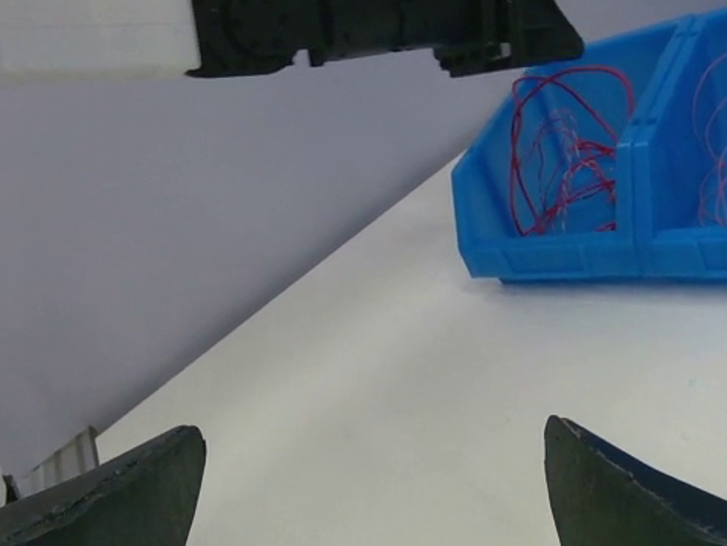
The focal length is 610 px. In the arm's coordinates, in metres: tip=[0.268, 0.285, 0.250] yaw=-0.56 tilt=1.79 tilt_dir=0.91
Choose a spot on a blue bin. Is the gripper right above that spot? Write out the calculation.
Blue bin: pixel (570, 253)
Where the gripper would land: below the picture
Error right in the picture ~ 0.083 m
Error up in the picture ~ 0.315 m
Picture right, in the arm's axes = (cos(yaw), sin(yaw)) = (cos(-0.56), sin(-0.56)) = (0.847, -0.531)
Picture up, in the arm's axes = (-sin(yaw), cos(yaw)) = (0.531, 0.847)
Move = error right * picture right + error up * picture up = 0.083 * (0.847, -0.531) + 0.315 * (0.531, 0.847) = (0.238, 0.223) m
Target = tip + move = (0.268, 0.285) + (0.238, 0.223) = (0.506, 0.508) m
Distance to move = sqrt(0.238**2 + 0.223**2) = 0.326 m
Lined up (within 0.02 m)? 0.326 >= 0.02, so no
